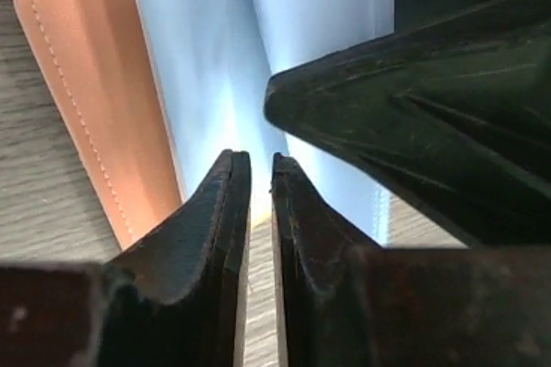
Q: Which way is the tan leather at 76,11 from the fingertips, left or right, and how far?
A: left 46 mm
Q: how far the wallet from gripper fingers
A: 43 mm
Q: tcp to the tan leather at 76,11 along the approach axis, how far
A: 31 mm
